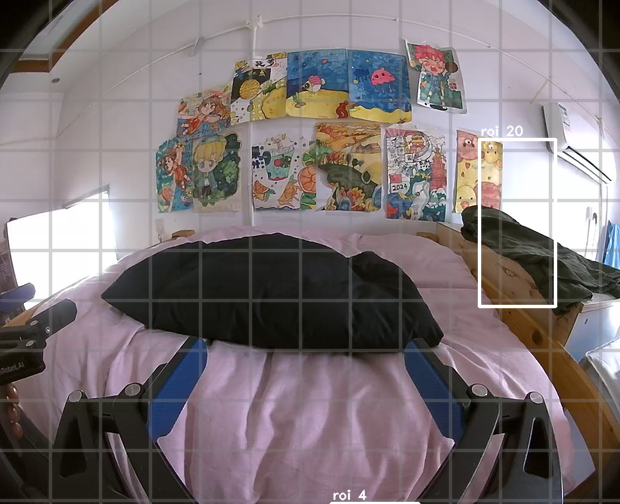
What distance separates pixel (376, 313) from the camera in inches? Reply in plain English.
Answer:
Close to 11in.
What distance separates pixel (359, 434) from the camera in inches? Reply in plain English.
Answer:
7in.
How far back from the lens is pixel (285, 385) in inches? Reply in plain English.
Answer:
The depth is 9in.
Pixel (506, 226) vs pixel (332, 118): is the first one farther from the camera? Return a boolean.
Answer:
false
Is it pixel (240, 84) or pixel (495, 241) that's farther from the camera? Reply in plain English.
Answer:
The farther one is pixel (240, 84).
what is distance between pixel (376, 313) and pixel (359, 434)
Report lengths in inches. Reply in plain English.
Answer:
The distance is about 6in.
